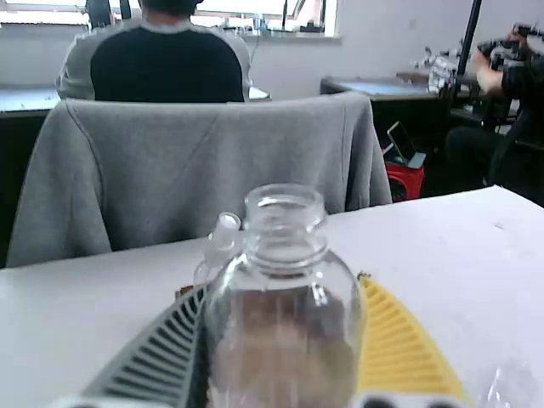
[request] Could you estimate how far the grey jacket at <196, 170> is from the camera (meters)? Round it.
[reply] 0.6
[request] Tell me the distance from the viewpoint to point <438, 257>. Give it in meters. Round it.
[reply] 0.5
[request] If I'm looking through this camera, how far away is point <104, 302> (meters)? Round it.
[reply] 0.5
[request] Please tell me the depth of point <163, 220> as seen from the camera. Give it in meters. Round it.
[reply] 0.6
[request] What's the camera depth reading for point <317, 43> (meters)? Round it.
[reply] 2.5
